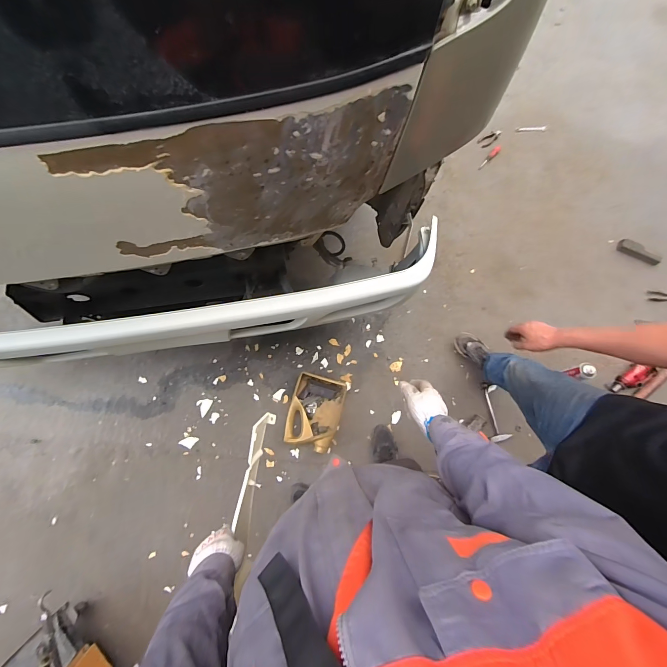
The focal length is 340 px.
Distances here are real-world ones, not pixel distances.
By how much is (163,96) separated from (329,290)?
0.65 metres

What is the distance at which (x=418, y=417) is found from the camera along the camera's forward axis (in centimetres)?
63.9

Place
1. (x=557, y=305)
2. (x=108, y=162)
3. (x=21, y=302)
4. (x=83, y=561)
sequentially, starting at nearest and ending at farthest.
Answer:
(x=108, y=162), (x=21, y=302), (x=83, y=561), (x=557, y=305)

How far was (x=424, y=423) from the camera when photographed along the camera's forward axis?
0.62 meters

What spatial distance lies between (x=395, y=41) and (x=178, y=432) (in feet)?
4.68

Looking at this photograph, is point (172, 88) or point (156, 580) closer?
point (172, 88)

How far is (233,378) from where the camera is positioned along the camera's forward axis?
4.754ft

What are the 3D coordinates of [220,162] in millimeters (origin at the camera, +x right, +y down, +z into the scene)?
(-159, -241, 472)

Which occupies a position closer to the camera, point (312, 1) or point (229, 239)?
point (312, 1)

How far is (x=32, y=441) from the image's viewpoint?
1342 mm

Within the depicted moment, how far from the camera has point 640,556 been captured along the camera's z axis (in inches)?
10.60

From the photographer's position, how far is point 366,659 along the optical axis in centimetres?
20.8

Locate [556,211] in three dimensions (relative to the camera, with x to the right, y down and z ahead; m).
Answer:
(1.137, -0.625, 1.712)

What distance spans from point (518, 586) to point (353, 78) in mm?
544

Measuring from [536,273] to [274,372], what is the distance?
1376 millimetres

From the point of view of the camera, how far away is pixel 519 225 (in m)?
1.75

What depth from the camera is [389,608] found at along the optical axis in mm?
229

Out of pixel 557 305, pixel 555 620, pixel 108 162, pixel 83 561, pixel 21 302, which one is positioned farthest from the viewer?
pixel 557 305

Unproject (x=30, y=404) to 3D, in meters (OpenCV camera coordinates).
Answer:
(-1.248, 0.292, 1.380)

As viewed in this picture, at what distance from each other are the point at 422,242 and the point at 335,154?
545 mm

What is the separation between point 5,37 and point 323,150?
349 mm

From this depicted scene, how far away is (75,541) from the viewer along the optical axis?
3.994 feet

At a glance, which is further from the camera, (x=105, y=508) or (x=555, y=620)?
(x=105, y=508)
